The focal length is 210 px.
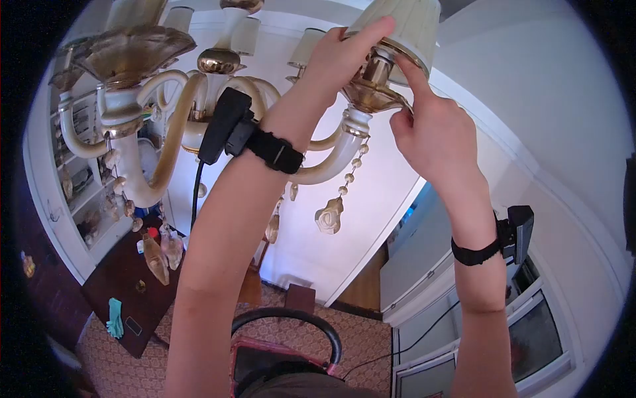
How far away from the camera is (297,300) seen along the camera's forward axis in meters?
1.973

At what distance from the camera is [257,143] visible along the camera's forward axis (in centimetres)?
16.6

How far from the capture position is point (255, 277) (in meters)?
1.999

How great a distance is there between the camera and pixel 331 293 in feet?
7.713

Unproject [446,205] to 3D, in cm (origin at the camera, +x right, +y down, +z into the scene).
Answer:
(11.3, 0.1, 17.5)

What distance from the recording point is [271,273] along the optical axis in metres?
2.246

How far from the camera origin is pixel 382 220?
150.6cm

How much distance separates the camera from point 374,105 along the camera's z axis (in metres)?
0.228

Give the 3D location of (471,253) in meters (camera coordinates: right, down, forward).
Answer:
(0.157, 0.056, 0.183)

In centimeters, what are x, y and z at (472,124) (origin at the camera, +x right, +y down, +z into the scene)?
(14.9, -8.3, 16.4)

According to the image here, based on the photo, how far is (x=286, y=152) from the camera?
0.179m

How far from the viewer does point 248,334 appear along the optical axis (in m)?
1.829
